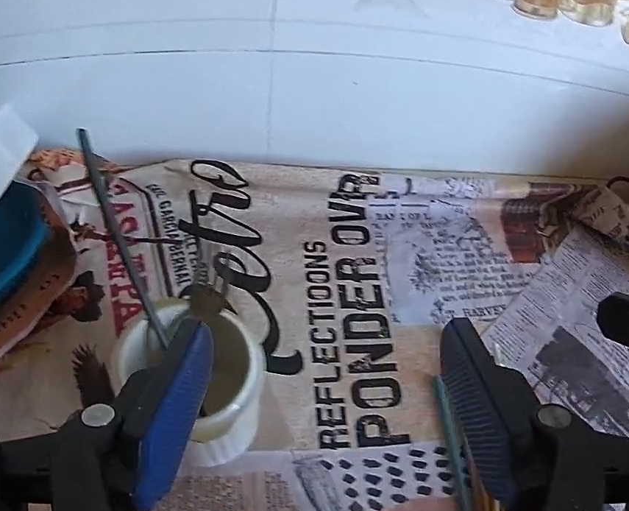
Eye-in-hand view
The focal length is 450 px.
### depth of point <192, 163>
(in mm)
About 408 mm.

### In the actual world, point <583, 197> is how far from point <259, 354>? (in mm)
About 454 mm.

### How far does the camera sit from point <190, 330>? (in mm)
About 116 mm.

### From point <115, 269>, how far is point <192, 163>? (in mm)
About 126 mm.

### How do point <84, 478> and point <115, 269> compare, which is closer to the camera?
Point <84, 478>.

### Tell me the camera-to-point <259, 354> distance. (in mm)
About 267 mm.

